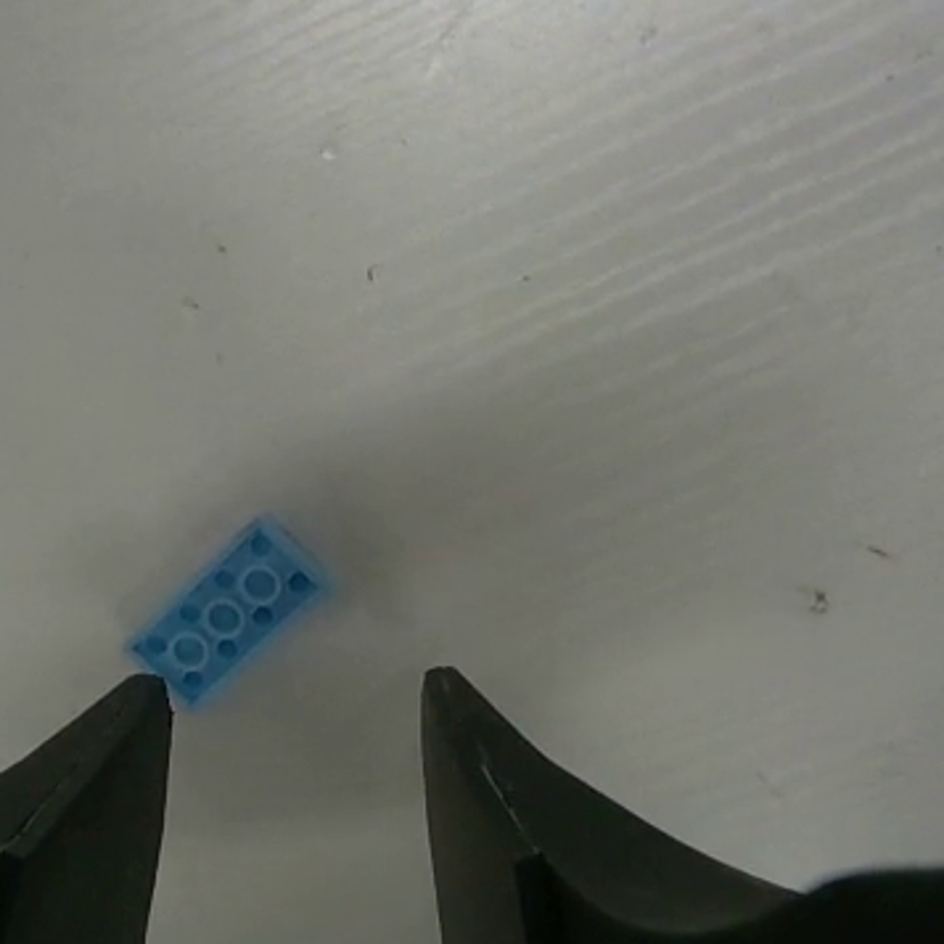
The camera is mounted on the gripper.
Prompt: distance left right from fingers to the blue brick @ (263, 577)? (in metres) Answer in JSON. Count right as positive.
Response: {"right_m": -0.005}

